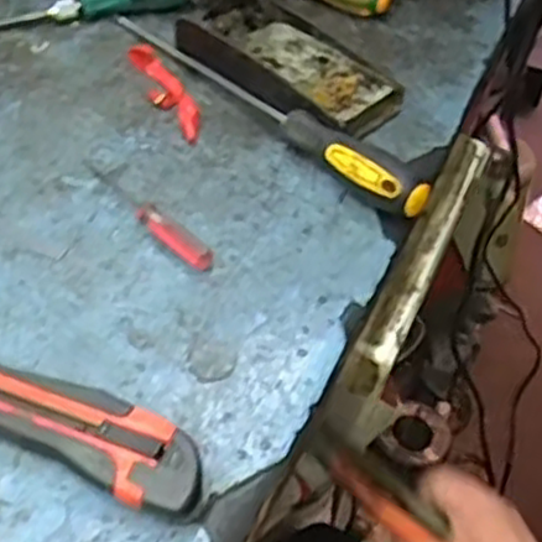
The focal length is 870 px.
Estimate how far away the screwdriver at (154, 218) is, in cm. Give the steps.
Opposite edges: (89, 167), (212, 266)
True size parallel to the image plane ~ 9.4 cm
Size in pixels = sqrt((212 - 89)**2 + (266 - 167)**2) = 158 px
Depth = focal length * true size / size in pixels = 870 * 9.4 / 158 = 51.8 cm
